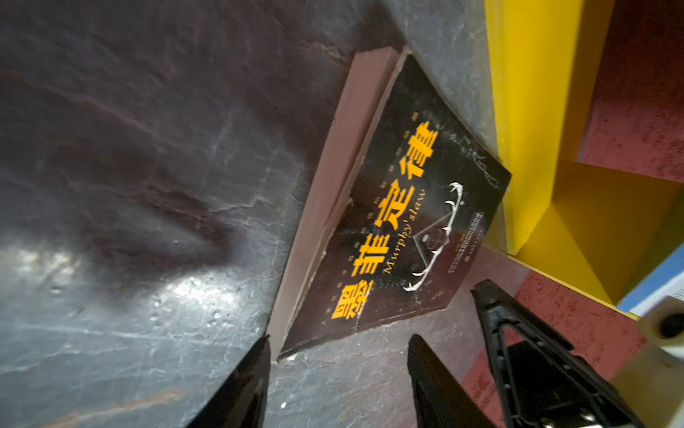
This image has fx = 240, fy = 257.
Measure the straight-line distance from pixel (320, 352) to pixel (372, 119). [centimeters] Just the number.
15.5
Which is closer to where the photo was taken from, pixel (168, 138) or pixel (307, 87)?
pixel (168, 138)
Please determine how far apart pixel (168, 138) and pixel (89, 181) are. [centimeters] Just the number.
2.4
the depth at pixel (248, 366)? [centimeters] Just the number.
7.8
Could you check which is nearer to the camera, pixel (89, 181) or pixel (372, 119)?
pixel (89, 181)
Tell me the distance between the camera and pixel (320, 352). [centimeters] Just the number.
17.5
Not the pixel distance, the real one: how far is pixel (248, 366) from pixel (435, 51)? [centimeters] Just the number.
16.8
I want to know how far pixel (435, 51) is from the camera. [centimeters] Just the number.
13.7
